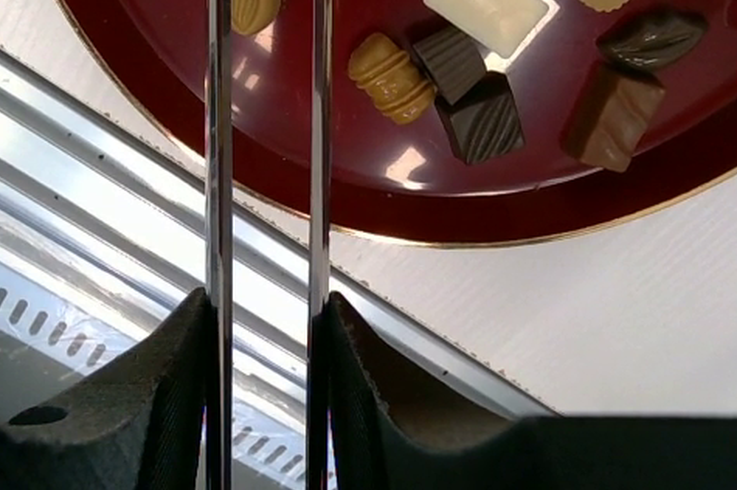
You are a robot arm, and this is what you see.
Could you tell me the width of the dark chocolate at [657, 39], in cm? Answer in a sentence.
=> A grasp on the dark chocolate at [657, 39] requires a jaw opening of about 1.9 centimeters.
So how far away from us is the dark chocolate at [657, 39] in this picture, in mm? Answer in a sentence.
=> Along the camera's viewing axis, the dark chocolate at [657, 39] is 201 millimeters out.
